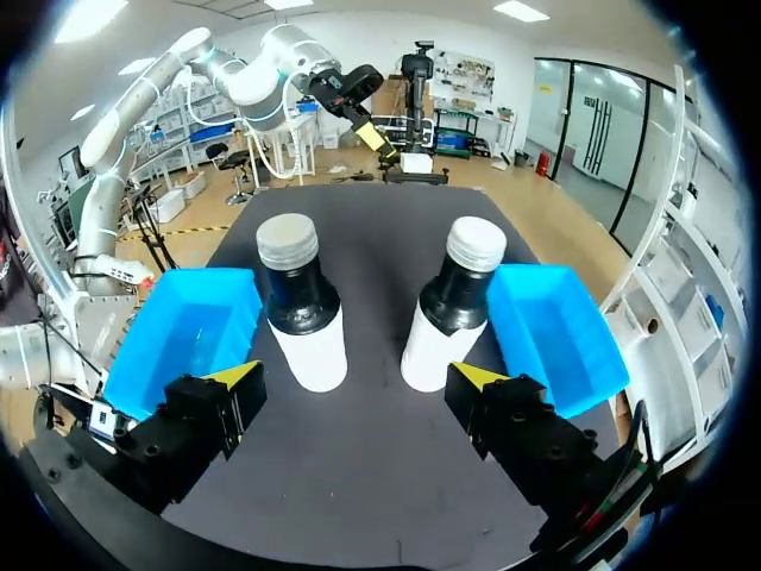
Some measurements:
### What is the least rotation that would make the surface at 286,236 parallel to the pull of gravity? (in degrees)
86

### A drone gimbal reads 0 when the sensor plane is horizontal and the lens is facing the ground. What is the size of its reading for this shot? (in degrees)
44

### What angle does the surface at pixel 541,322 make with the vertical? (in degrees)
88

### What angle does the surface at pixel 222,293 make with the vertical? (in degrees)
3

